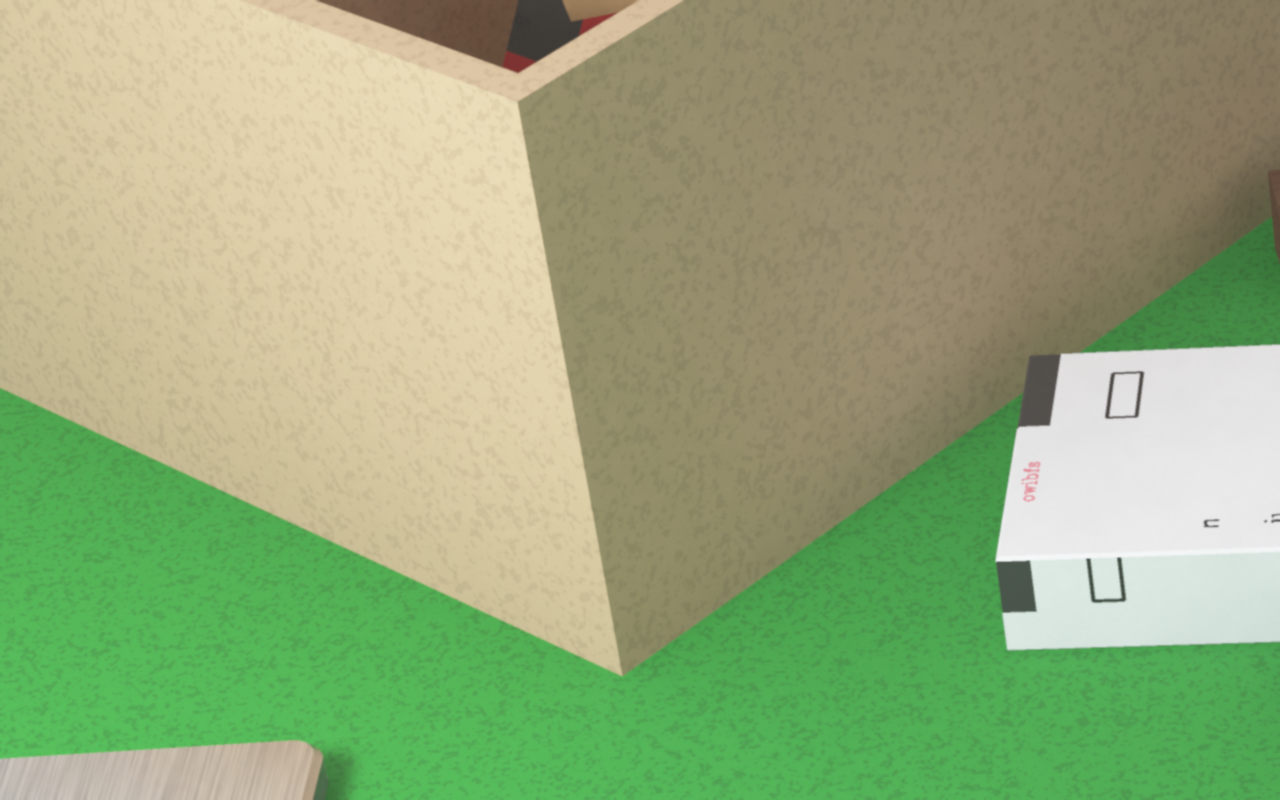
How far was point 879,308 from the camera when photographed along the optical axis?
4.380 ft

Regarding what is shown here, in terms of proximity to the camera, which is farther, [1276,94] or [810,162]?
[1276,94]

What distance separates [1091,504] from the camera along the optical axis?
1.287m

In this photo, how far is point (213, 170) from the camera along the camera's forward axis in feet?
4.362

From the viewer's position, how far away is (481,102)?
4.021 feet

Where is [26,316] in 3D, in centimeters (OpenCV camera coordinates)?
(-17.4, -2.4, 144.1)

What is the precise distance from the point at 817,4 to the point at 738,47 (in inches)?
1.13

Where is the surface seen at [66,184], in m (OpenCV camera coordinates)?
(-0.157, -0.059, 1.388)

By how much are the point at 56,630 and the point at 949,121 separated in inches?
10.81

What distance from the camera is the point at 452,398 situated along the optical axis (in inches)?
51.15

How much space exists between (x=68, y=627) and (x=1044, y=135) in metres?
0.293

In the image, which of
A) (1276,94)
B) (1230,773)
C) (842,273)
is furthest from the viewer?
(1276,94)

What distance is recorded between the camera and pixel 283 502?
4.549 feet

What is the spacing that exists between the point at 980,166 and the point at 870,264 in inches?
1.78

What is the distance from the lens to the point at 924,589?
4.322ft

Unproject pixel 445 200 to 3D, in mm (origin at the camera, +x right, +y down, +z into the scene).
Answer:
(-48, -49, 1257)

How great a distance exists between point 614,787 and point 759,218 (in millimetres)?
149

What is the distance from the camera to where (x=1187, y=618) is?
4.180 ft

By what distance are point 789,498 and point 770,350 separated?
45 mm

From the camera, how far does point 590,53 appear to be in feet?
4.035

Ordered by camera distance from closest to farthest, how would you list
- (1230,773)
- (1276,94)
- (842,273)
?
(1230,773) → (842,273) → (1276,94)

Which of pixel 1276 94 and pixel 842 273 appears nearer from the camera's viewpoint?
pixel 842 273
